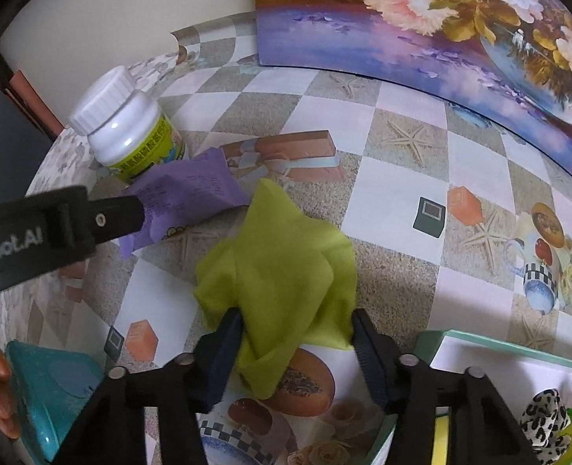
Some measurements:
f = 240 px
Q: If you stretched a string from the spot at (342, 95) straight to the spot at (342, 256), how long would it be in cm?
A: Approximately 15.7 centimeters.
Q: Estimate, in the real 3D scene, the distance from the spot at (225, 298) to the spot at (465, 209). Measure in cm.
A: About 16.4 centimeters, straight-line.
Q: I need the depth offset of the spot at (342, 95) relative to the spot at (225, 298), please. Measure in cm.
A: The gap is 7.3 centimeters.
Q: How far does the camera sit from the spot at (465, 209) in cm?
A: About 13.3 centimeters.
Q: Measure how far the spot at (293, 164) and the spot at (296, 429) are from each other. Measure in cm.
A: Just about 17.0 centimeters.
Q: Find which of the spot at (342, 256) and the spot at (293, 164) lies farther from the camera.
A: The spot at (293, 164) is farther.
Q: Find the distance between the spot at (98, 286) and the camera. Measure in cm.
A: About 15.7 centimeters from the camera.
